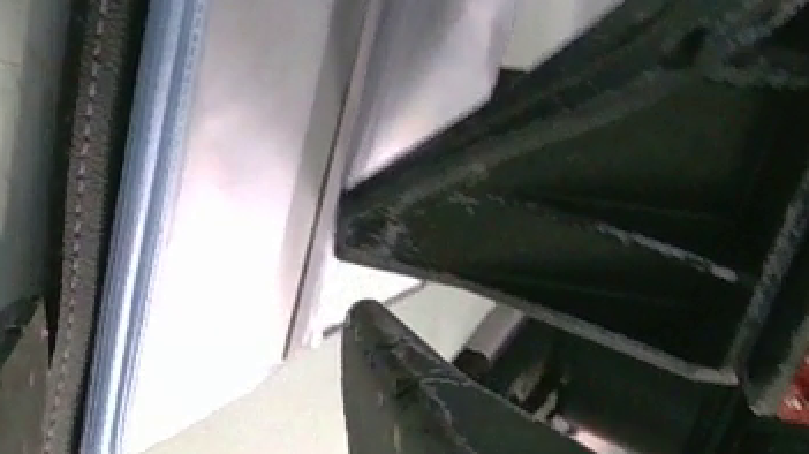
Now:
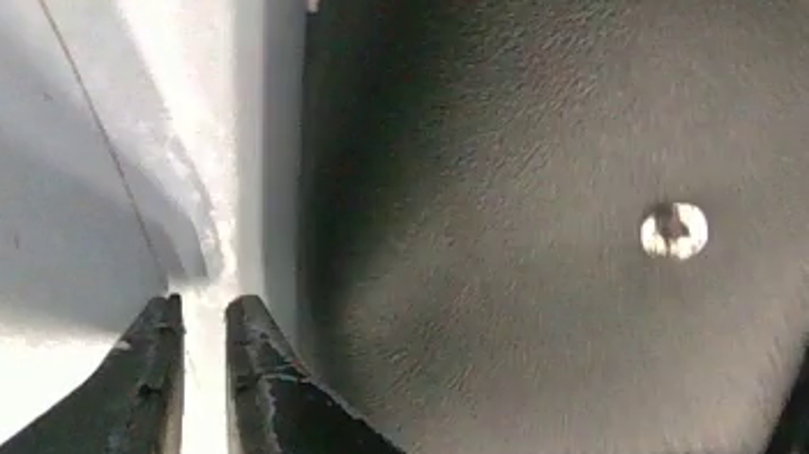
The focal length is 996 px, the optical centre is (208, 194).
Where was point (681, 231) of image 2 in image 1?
hidden
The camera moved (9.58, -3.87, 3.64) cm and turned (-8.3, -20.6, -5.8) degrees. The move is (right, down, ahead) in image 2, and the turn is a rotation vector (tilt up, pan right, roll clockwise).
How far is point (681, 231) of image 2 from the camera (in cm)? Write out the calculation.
Match in image 1: hidden, so can't triangulate
Estimated depth ≈ 13.9 cm
